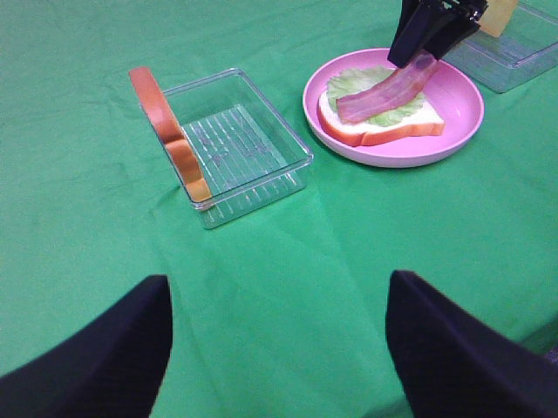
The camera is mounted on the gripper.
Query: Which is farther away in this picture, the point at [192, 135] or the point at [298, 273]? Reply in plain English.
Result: The point at [192, 135] is further away.
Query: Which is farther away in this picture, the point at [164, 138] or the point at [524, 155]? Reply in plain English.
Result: The point at [524, 155] is further away.
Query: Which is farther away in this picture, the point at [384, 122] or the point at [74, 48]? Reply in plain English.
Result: The point at [74, 48] is further away.
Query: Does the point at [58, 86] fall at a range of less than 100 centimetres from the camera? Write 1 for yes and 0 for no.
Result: 1
